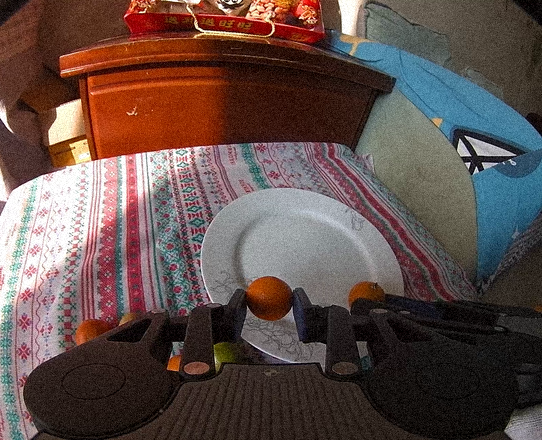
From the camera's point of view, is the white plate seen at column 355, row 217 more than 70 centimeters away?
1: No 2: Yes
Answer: 1
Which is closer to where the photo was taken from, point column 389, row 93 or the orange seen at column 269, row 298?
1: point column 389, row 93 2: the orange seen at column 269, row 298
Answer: 2
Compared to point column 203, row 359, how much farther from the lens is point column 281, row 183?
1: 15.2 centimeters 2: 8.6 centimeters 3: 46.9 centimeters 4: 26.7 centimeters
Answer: 4
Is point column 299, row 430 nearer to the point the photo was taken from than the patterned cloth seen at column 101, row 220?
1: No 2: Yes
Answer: 2
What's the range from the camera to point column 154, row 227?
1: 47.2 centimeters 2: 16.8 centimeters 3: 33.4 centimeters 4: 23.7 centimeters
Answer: 4
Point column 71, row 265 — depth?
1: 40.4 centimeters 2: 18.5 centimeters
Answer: 2
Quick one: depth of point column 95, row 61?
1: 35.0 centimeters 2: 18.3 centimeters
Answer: 2
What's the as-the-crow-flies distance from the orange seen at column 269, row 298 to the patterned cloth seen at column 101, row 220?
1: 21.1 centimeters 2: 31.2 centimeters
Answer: 1
